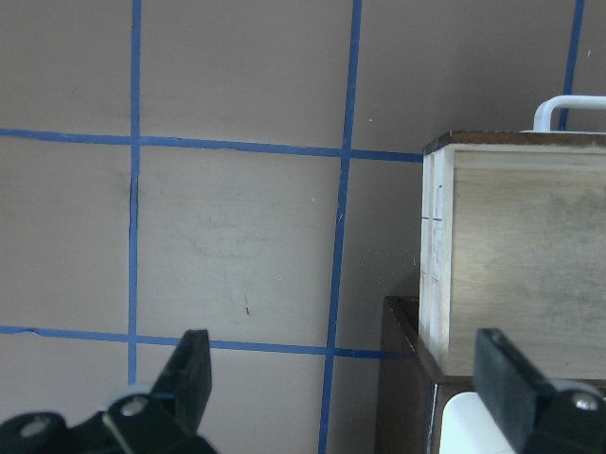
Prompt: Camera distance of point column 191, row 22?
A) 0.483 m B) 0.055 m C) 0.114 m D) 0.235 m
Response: A

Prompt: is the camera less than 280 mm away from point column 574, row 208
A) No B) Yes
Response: A

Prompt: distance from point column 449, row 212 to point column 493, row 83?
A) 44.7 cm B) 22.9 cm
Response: B

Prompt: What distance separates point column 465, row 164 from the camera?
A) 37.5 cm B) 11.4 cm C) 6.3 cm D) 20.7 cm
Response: A

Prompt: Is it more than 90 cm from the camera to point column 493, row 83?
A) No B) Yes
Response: A

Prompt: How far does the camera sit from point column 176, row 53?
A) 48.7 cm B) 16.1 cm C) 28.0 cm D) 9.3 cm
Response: A

